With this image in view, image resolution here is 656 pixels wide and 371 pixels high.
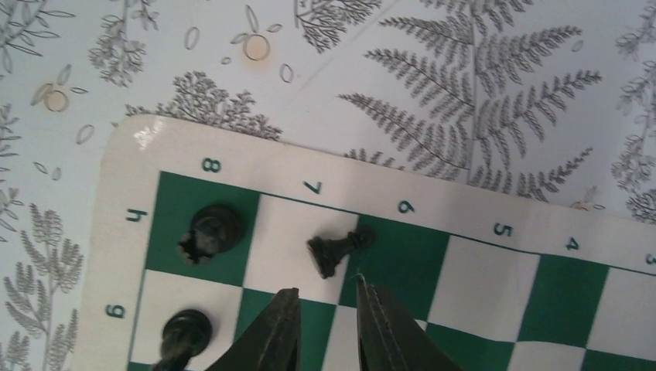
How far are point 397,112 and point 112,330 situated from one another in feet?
0.444

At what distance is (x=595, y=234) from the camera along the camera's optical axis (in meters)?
0.136

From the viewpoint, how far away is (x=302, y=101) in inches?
4.79

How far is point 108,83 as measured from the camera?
0.116 meters

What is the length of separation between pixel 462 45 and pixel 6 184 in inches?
6.83

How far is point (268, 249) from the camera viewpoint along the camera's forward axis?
0.411 ft

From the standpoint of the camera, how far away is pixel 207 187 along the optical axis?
12.1cm

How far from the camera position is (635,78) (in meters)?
0.131

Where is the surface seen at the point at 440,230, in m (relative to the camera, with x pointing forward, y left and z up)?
(0.129, -0.043, -0.016)

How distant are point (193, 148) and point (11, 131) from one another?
63mm

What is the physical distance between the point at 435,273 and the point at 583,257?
64mm

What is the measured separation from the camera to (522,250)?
0.423 ft

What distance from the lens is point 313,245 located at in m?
0.123

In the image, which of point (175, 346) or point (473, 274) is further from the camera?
point (473, 274)

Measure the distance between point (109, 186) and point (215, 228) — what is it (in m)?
0.043

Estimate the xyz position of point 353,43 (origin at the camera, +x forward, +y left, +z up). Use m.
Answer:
(0.121, -0.009, 0.053)

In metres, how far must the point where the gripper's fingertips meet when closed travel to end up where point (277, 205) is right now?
0.045

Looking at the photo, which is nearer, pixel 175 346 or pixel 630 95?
pixel 175 346

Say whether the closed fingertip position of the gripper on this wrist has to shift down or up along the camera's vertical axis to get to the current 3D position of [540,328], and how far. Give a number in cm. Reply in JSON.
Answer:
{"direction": "down", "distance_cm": 2.4}

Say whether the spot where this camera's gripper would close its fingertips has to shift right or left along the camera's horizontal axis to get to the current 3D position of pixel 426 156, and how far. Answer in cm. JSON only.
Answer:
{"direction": "right", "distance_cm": 3.5}

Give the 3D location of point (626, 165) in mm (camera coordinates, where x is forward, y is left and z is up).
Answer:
(135, -122, 10)

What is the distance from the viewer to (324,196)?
0.409ft

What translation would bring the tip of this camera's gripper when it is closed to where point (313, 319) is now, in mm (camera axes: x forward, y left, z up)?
(34, 8, -17)

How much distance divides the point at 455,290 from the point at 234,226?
89 mm
